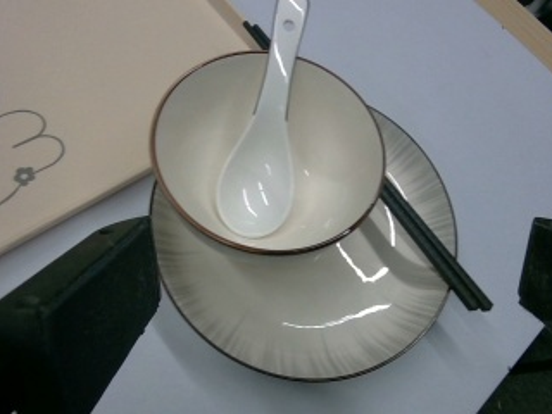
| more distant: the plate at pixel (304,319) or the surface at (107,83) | surface at (107,83) |
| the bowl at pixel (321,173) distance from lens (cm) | 23 |
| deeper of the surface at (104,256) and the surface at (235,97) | surface at (235,97) |
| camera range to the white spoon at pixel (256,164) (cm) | 22 |
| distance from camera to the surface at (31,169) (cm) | 24 |
